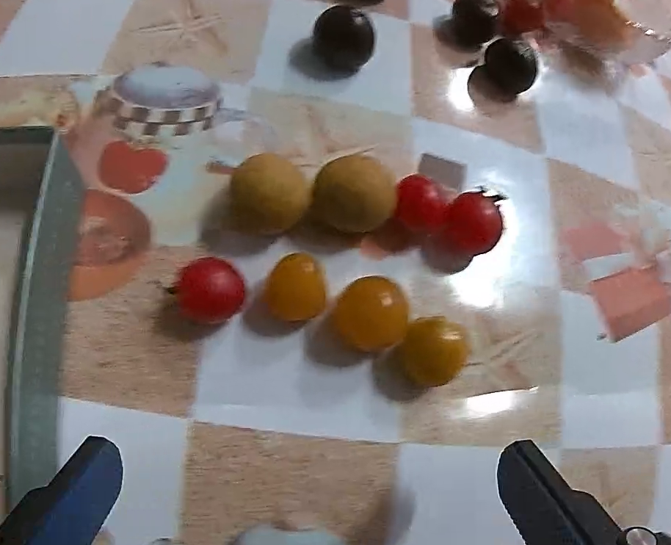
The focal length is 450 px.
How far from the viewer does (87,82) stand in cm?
15.7

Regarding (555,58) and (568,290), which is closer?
(568,290)

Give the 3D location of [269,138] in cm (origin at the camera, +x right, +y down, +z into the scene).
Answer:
(-2.4, -5.0, 16.4)

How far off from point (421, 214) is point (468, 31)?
0.12 metres

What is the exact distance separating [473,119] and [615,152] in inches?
3.62

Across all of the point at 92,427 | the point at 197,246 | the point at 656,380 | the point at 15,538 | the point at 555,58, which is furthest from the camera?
the point at 555,58

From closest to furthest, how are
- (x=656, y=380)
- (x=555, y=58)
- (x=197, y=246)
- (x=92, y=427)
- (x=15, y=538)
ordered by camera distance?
1. (x=15, y=538)
2. (x=92, y=427)
3. (x=197, y=246)
4. (x=656, y=380)
5. (x=555, y=58)

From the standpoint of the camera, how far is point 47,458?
0.344 feet

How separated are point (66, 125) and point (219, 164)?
0.07 meters

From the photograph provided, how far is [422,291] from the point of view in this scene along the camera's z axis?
157mm

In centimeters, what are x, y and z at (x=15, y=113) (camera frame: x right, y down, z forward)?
(-13.1, -7.0, 14.7)

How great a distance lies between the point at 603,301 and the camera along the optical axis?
0.17m

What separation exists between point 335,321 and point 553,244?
0.10m

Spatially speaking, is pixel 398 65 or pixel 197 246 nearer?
pixel 197 246

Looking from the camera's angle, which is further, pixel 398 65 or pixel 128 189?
pixel 398 65

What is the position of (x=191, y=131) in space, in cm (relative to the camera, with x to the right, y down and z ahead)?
(-5.3, -5.4, 15.8)

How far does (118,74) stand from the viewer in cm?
16.1

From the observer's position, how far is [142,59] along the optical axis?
0.541 ft

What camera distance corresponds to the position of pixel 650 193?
0.20 meters

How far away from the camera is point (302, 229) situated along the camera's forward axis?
155 millimetres

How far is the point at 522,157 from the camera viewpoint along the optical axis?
0.613 feet

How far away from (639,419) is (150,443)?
19.7 centimetres

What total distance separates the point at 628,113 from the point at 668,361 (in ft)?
0.48
